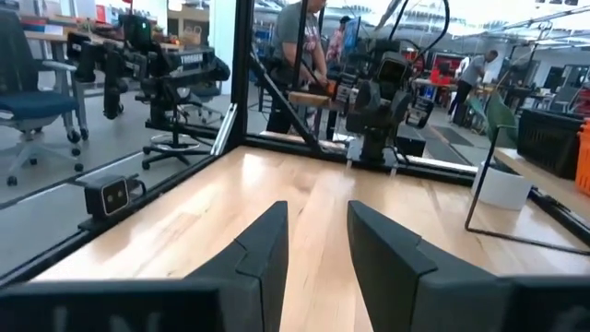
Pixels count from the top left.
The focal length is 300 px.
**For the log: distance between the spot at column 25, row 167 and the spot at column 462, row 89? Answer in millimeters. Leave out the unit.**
5168

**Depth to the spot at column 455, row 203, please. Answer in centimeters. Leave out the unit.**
62.9

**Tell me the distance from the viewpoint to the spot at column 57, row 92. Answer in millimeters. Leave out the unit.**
2120

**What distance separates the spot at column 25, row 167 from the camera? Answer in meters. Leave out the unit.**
2.002

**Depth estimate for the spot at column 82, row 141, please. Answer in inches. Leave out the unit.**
98.2

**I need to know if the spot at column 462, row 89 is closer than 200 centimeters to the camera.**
no

